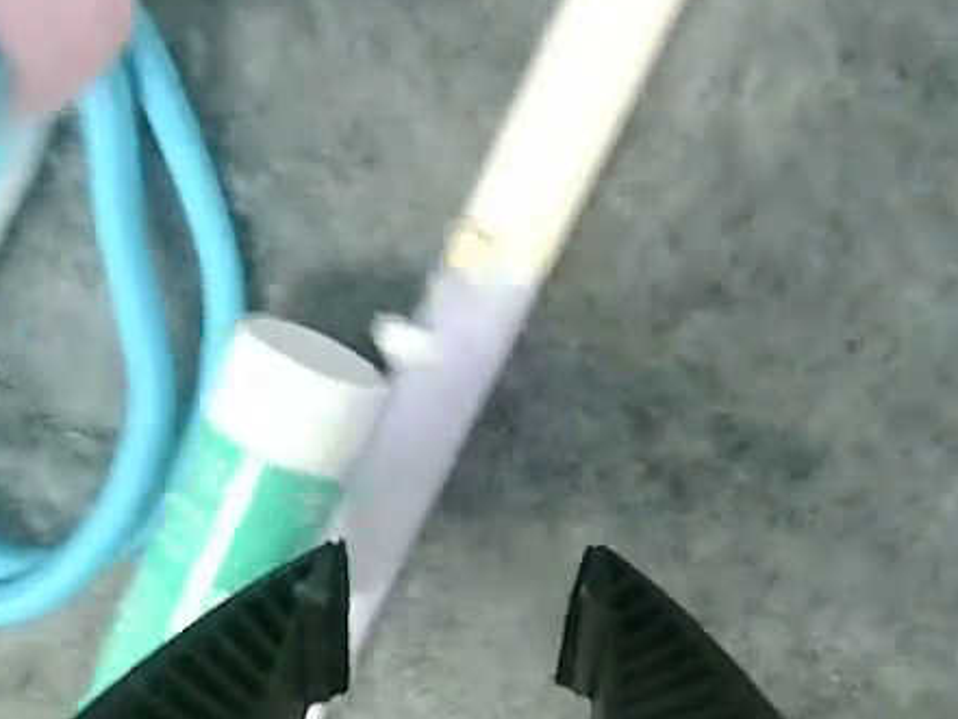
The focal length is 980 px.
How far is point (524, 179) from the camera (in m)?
0.13
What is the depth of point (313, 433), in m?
0.12
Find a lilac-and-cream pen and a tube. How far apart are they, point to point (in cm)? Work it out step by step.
Lilac-and-cream pen: pixel (439, 392), depth ≈ 13.4 cm
Tube: pixel (222, 502), depth ≈ 12.3 cm
Difference across the image ≈ 3.1 cm
Depth difference = 13.4 - 12.3 = 1.1 cm
Distance = sqrt(difference across the image^2 + depth difference^2) = sqrt(3.1^2 + 1.1^2) = 3.3 cm
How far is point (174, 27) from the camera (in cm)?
12.3
